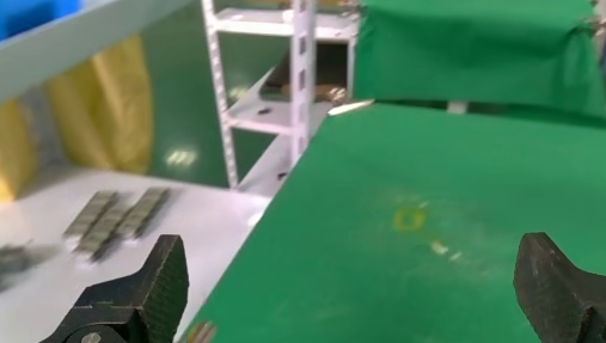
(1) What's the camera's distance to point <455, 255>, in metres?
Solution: 0.541 metres
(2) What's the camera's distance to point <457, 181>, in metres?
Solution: 0.652 metres
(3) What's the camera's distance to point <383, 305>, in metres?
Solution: 0.483 metres
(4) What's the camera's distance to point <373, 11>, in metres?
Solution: 1.364 metres
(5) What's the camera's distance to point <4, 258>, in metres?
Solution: 0.682 metres
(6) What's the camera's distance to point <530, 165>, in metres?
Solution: 0.681 metres
